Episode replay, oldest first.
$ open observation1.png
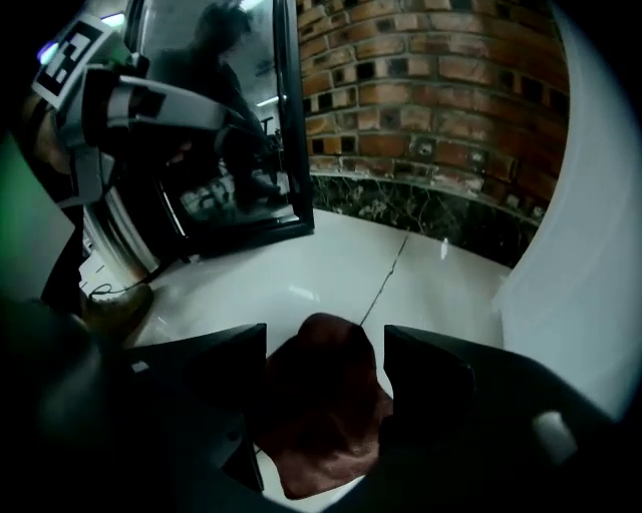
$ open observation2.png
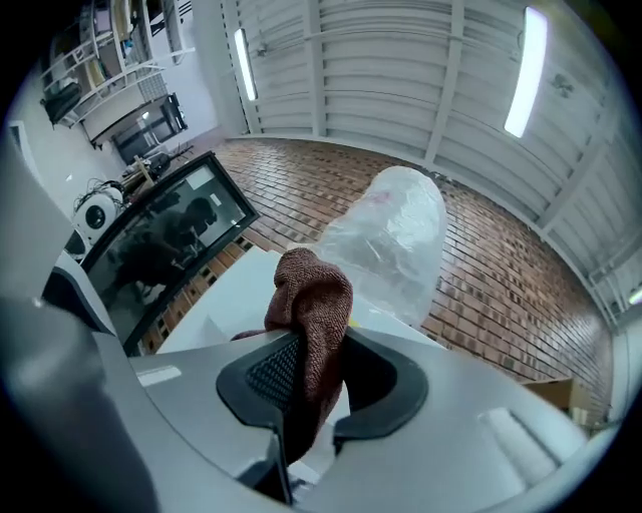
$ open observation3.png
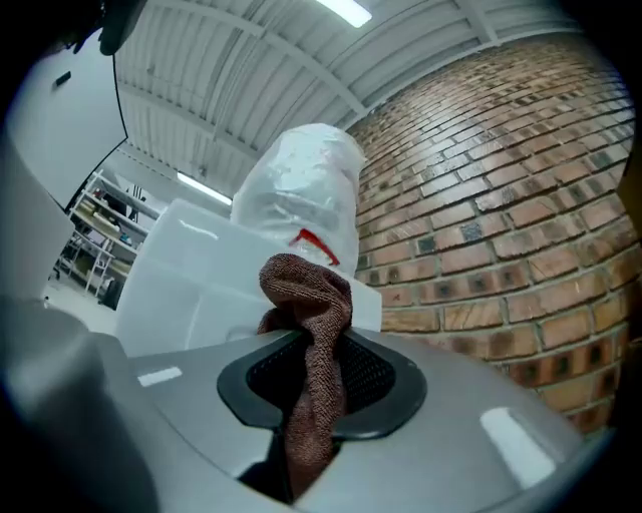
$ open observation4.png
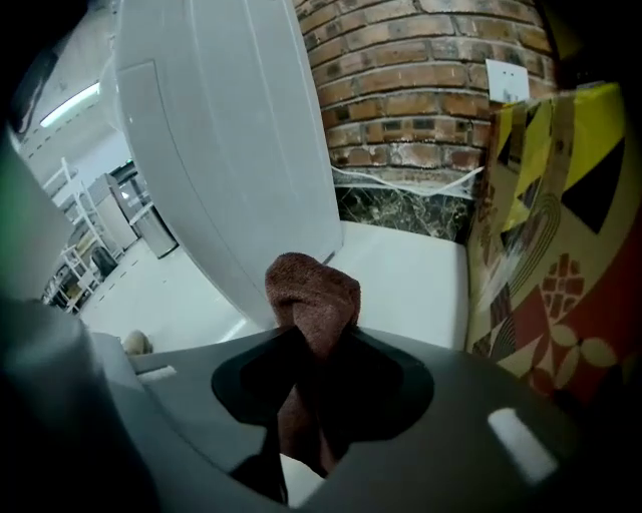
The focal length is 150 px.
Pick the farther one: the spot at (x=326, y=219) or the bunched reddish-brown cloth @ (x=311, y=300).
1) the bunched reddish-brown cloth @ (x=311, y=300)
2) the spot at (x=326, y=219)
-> 2
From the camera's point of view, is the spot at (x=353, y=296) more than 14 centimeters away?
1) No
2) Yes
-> 1
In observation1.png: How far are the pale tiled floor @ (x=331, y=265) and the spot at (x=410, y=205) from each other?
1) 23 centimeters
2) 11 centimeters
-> 1
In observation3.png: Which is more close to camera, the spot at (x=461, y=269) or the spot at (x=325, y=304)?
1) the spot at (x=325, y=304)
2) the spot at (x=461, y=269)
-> 1
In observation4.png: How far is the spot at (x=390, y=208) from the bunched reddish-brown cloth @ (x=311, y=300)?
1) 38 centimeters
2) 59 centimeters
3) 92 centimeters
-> 1
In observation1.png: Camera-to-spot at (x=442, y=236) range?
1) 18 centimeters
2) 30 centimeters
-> 2
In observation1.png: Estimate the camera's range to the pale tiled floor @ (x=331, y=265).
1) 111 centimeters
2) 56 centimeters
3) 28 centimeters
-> 3
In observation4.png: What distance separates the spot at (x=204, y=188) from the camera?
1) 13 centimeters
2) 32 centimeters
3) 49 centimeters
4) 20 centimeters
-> 1
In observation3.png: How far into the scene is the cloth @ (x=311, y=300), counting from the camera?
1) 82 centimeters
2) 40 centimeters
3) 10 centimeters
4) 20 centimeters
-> 3
